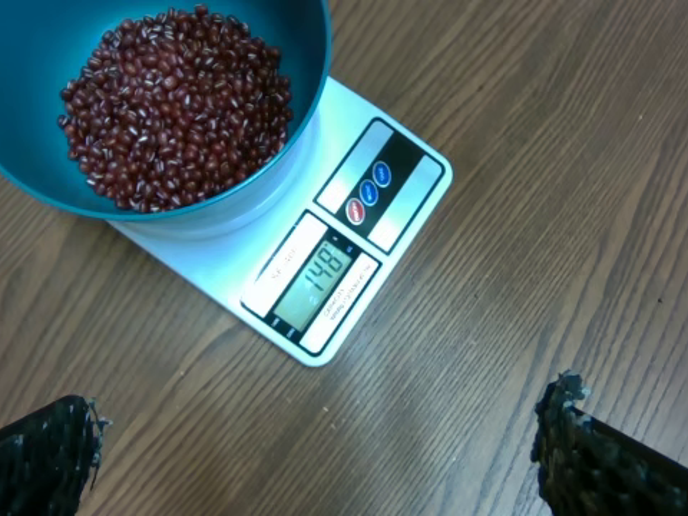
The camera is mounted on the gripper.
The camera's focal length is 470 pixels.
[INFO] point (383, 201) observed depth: 28.1 centimetres
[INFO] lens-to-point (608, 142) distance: 32.0 centimetres
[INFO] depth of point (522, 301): 29.5 centimetres
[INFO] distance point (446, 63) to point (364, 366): 21.1 centimetres
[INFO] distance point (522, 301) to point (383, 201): 10.8 centimetres
